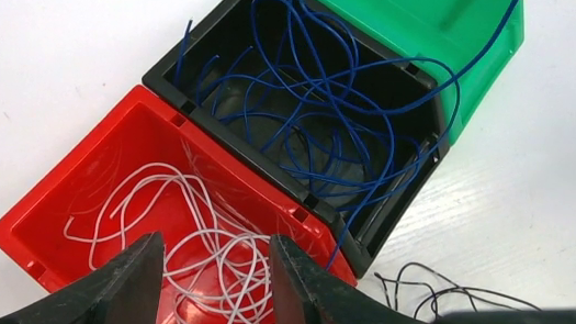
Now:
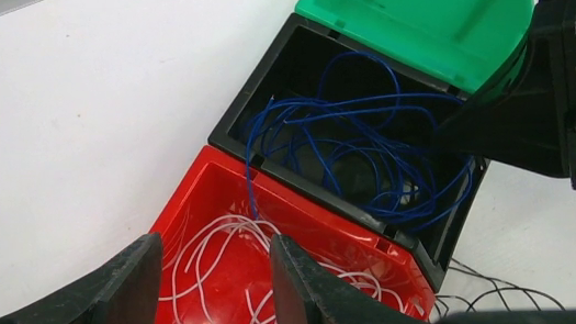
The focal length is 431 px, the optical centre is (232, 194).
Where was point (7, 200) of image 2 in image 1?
[21, 166]
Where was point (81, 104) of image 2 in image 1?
[108, 73]
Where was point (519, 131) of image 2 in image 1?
moved
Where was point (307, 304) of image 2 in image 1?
on the gripper
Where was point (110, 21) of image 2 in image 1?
out of view
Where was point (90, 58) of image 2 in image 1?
[121, 25]
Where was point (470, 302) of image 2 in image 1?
hidden
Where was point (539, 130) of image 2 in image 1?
moved
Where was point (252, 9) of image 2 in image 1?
out of view
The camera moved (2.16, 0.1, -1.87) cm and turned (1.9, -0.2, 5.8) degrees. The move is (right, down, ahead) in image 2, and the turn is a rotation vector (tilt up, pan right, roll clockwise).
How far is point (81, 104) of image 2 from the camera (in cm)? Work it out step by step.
Same point in image 1: (108, 73)
Lens distortion: small
Without the rotation = (108, 73) rotated by (-1.9, 0.2, -5.8) degrees = (100, 101)
Disparity in x = 100 - 81 = 19 px
Pixels from centre = 100 - 232 = -132 px
Depth = (focal length * move right - pixels from centre * move ahead) / disparity = (431 * 2.16 - (-132) * (-1.87)) / 19 = (930.96 - 246.84) / 19 = 684.12 / 19 = 36.0 cm
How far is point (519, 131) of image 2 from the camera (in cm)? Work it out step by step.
Same point in image 1: it moved, so can't triangulate
Depth: about 23.1 cm
